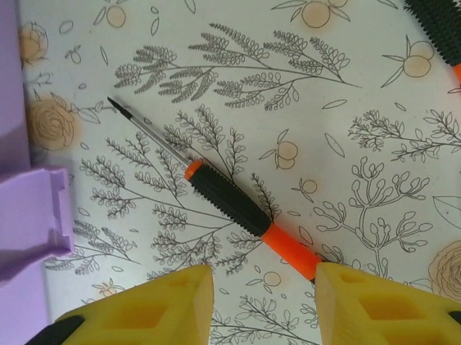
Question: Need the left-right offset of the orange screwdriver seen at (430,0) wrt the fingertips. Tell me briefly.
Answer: Close to 6 centimeters right.

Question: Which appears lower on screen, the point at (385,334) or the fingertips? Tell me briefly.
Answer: In the frame, the point at (385,334) appears lower than the fingertips.

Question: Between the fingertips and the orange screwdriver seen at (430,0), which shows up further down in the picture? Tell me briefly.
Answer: In the picture, the fingertips appear further down.

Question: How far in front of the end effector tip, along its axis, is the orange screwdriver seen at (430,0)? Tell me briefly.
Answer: 6 centimeters ahead.

